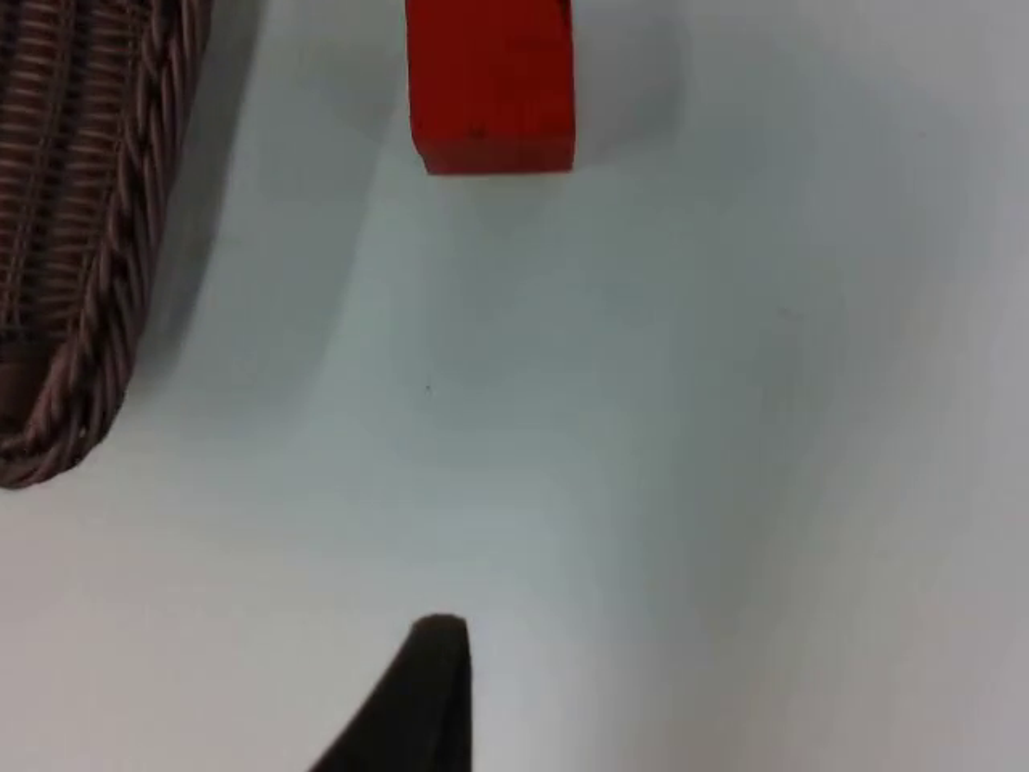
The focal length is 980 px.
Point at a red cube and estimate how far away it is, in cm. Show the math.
Pixel: (489, 81)
Opposite edges: (409, 87), (573, 87)
Size in pixels = 573 - 409 = 164 px
Actual size ≈ 4.7 cm
Depth = focal length × actual size / size in pixels = 980 × 4.7 / 164 = 28.1 cm
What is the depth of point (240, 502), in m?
0.33
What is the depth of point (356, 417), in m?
0.33
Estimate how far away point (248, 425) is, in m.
0.33
